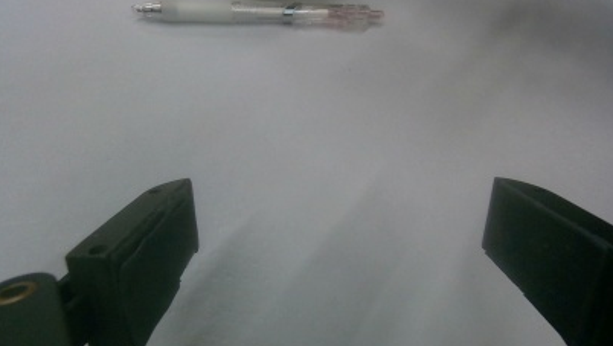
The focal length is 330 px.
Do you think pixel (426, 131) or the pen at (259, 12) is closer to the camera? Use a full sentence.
Between pixel (426, 131) and the pen at (259, 12), the lens is nearest to pixel (426, 131).
